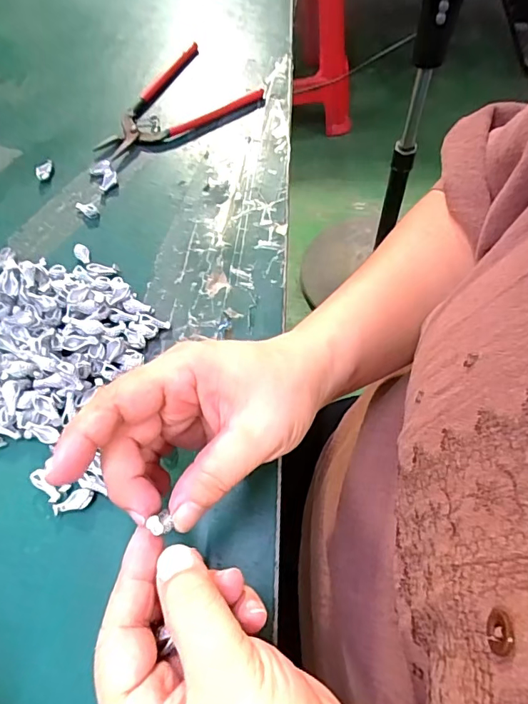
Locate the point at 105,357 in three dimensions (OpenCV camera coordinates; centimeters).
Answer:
(-10.1, 0.3, 30.4)

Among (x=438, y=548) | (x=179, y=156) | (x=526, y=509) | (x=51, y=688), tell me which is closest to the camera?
(x=526, y=509)

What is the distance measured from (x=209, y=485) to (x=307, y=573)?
0.181m

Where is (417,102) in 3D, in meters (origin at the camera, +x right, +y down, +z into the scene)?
(0.261, -0.426, 0.808)

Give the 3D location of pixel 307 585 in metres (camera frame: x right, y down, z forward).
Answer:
(0.031, 0.167, 0.341)

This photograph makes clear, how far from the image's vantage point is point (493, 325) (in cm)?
18.4

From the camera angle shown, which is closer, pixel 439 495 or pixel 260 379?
pixel 439 495

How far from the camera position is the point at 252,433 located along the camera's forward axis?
209mm

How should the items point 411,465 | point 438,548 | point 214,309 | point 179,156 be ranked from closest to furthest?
point 438,548 < point 411,465 < point 214,309 < point 179,156

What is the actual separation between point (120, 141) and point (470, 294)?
328 millimetres

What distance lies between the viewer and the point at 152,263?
34.8cm

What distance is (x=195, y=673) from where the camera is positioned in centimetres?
15.6

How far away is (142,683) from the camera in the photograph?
0.543 ft

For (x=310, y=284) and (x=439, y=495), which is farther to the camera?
(x=310, y=284)

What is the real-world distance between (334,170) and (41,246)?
1225 millimetres

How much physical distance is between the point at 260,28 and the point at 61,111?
216mm

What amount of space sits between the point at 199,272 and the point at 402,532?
0.217 metres

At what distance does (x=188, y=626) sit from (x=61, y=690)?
4.64 inches

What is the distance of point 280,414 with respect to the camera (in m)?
0.214

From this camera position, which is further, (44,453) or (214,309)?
(214,309)

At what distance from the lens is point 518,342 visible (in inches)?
6.72

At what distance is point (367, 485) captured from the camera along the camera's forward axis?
0.277 meters

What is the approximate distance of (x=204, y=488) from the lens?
0.208 meters
